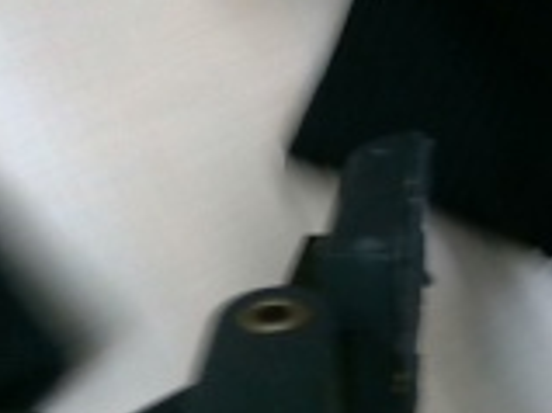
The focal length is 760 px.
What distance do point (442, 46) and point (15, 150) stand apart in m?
0.076

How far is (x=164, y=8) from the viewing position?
145mm

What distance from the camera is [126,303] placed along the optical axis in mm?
137

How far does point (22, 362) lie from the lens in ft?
0.431

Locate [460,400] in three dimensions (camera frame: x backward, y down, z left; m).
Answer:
(-0.132, 0.034, -0.032)

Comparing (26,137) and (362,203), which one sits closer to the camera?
(362,203)

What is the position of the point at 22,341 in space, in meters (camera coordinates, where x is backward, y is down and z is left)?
(-0.133, 0.021, 0.038)

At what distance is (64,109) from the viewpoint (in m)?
0.143

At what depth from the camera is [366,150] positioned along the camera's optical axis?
0.312 feet

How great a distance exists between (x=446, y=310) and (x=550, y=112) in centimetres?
4.0

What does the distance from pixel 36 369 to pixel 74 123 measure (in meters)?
0.042

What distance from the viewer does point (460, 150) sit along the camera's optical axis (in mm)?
124

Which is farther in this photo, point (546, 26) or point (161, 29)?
point (161, 29)

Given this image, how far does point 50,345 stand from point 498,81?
85 millimetres

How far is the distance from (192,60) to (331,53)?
25 millimetres

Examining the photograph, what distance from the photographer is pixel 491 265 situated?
133 mm

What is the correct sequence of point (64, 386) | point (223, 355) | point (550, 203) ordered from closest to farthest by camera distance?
1. point (223, 355)
2. point (550, 203)
3. point (64, 386)

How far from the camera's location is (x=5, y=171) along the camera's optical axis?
0.465ft

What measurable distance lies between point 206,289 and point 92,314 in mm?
19

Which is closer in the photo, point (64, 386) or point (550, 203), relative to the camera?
point (550, 203)

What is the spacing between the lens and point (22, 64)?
5.70 inches

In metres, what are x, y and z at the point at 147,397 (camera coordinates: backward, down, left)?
(-0.135, 0.031, 0.020)

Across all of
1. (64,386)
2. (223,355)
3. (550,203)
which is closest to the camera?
(223,355)
